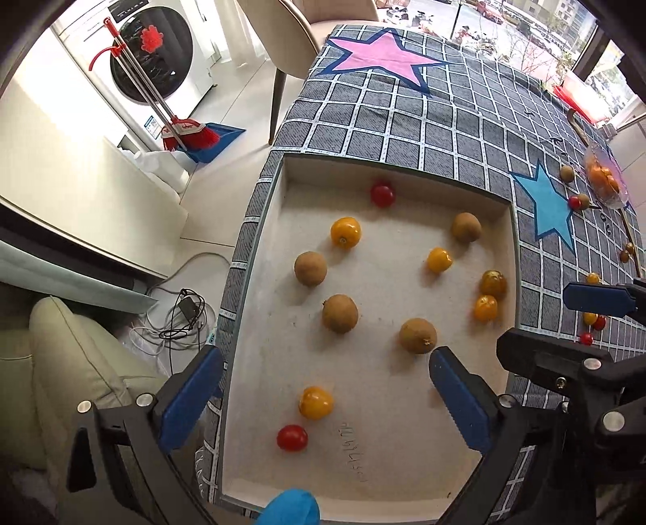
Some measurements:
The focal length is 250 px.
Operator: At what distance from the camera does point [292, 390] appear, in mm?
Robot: 176 millimetres.
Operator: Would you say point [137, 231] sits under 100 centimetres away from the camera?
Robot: Yes.
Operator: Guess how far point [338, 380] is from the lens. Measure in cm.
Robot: 17.6 centimetres.
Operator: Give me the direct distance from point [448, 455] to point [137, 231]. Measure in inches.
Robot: 34.2 inches.
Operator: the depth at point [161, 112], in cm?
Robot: 59.3 centimetres.
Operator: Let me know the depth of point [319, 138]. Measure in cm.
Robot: 23.1 centimetres.
